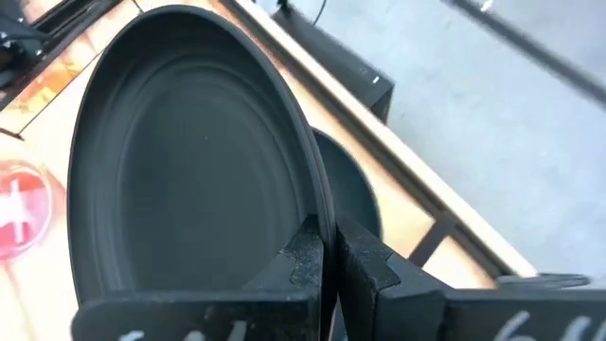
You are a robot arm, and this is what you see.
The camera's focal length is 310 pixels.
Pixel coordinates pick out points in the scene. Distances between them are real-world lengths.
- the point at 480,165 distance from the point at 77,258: 1.35 meters.
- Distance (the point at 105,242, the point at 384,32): 1.58 meters.
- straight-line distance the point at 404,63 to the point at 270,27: 1.08 meters.
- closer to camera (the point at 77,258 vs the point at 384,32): The point at 77,258.
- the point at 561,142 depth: 1.22 meters.
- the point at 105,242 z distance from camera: 0.19 meters.
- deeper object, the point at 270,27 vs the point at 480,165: The point at 480,165.
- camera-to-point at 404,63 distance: 1.42 meters.
